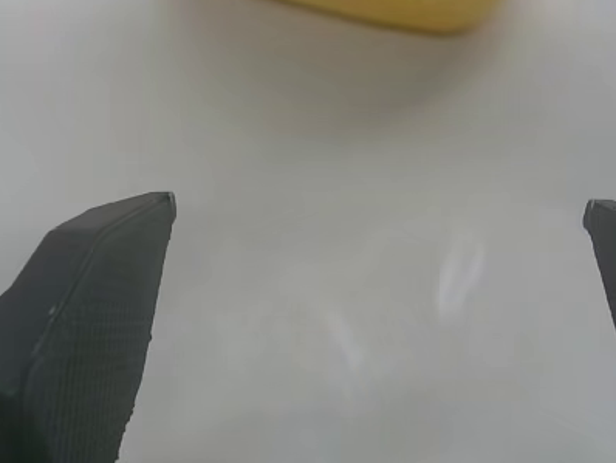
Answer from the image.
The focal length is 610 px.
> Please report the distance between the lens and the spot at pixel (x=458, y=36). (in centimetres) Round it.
19 cm
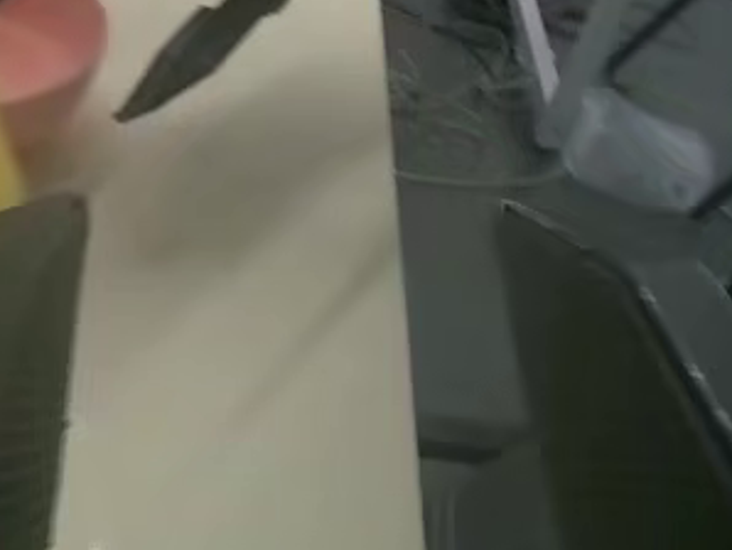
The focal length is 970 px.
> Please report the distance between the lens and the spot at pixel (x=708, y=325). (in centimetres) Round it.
8 cm
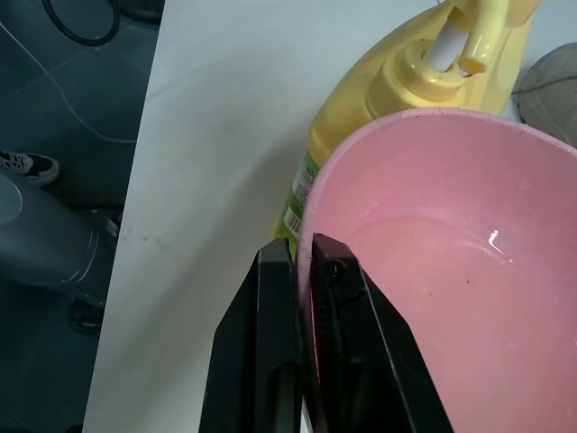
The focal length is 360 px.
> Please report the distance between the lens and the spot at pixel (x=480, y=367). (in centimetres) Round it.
13 cm
